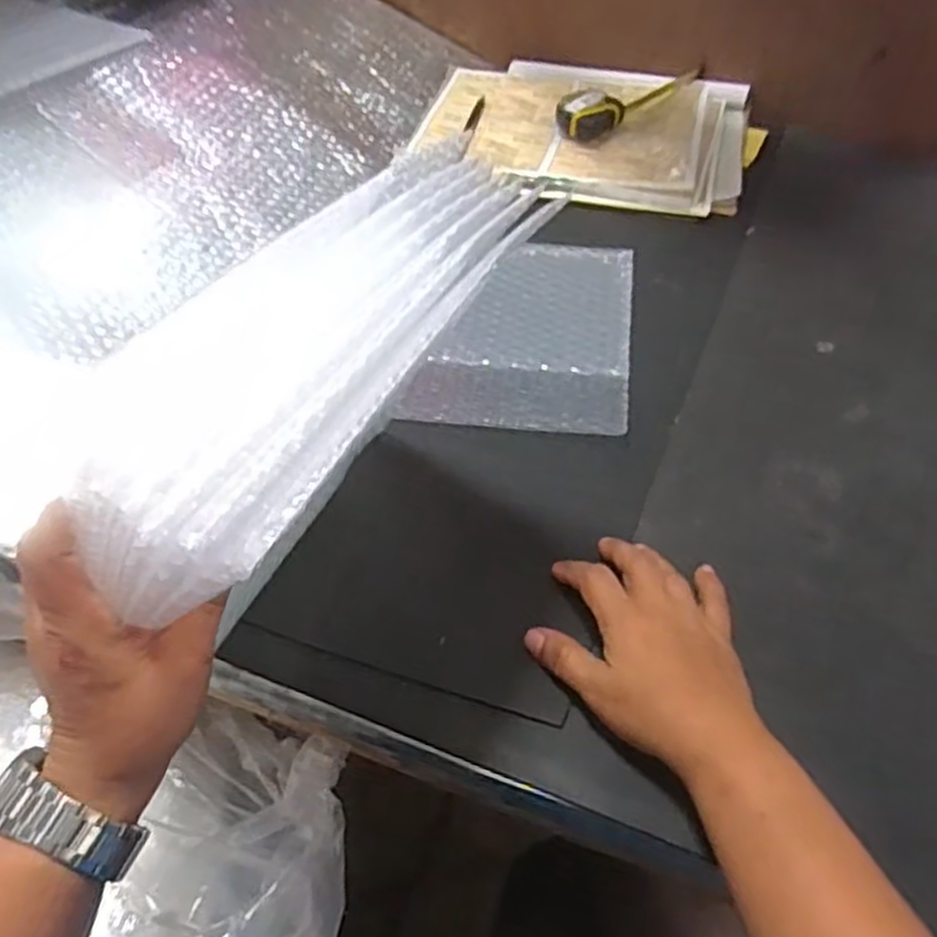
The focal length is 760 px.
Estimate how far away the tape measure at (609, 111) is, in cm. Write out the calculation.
Endpoints: (556, 108), (702, 75)
Actual size ≈ 16.7 cm
Apparent size = sqrt((702 - 556)^2 + (108 - 75)^2) = 150 px
Distance = focal length * actual size / apparent size = 760 * 16.7 / 150 = 84.6 cm
